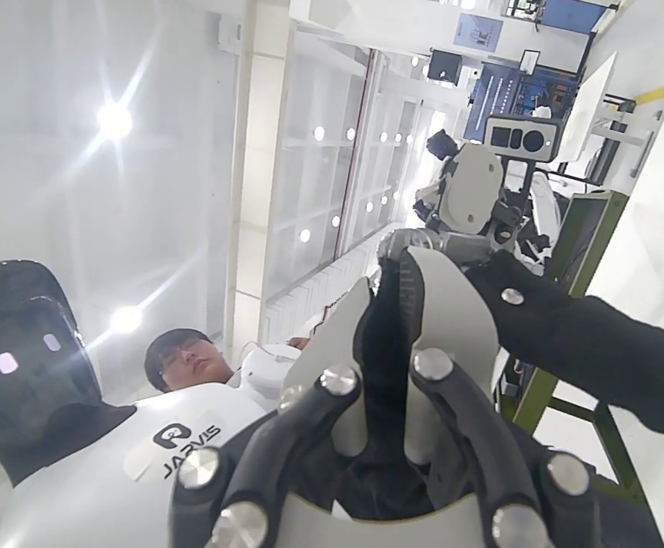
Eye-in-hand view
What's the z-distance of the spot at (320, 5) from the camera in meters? 3.89 m.
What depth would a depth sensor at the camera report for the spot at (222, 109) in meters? 4.11 m.
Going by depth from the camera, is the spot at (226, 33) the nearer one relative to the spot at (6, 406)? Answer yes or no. No.
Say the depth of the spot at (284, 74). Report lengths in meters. 4.01 m.
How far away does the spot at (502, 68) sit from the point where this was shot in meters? 4.03 m.
